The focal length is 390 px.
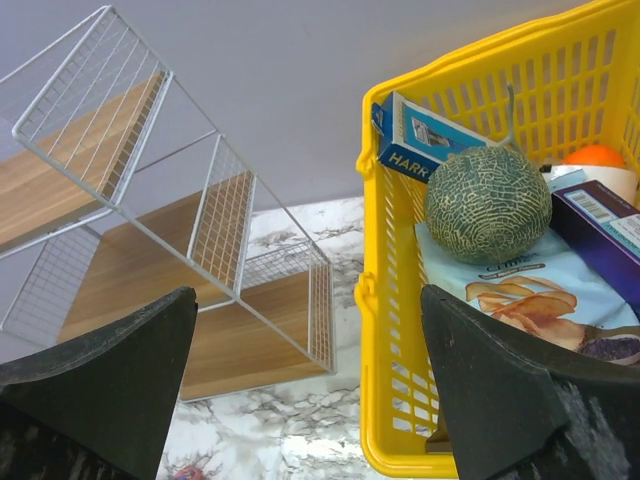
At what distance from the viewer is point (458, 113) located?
0.513 metres

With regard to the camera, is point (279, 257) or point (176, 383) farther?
point (279, 257)

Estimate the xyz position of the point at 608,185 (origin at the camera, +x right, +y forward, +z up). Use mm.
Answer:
(287, 389, 57)

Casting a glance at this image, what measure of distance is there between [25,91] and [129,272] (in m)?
0.240

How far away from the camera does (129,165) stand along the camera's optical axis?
30.9 cm

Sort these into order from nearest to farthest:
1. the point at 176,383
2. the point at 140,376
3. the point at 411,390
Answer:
1. the point at 140,376
2. the point at 176,383
3. the point at 411,390

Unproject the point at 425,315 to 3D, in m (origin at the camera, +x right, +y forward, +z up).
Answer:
(0.037, 0.141, -0.026)

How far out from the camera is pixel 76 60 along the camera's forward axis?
41.3cm

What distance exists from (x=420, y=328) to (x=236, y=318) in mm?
408

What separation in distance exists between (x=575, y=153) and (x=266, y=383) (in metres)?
0.535

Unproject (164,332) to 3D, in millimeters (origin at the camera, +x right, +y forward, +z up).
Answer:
(-48, 118, -27)

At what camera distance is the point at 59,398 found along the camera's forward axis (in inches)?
2.83

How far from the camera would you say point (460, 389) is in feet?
0.348

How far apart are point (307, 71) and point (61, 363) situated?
54.6 cm

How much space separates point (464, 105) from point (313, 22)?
0.219 m

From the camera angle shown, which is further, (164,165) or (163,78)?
(164,165)

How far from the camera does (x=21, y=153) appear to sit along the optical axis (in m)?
0.475

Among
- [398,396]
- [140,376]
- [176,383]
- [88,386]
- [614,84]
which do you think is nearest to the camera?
[88,386]

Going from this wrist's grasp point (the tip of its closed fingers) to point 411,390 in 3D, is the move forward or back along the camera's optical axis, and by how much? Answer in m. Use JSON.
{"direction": "forward", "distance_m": 0.195}

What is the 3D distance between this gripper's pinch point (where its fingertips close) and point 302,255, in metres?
0.595

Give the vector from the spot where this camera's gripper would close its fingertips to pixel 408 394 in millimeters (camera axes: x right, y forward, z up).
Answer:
(84, 207, -119)

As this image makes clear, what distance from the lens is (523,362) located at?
7.5cm

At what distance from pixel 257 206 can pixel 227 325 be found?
27.9cm

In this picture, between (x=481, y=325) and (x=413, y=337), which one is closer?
(x=481, y=325)

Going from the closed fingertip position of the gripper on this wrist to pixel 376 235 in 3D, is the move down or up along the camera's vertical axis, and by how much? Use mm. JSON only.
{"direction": "up", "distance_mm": 26}

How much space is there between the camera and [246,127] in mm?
664

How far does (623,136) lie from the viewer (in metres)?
0.492
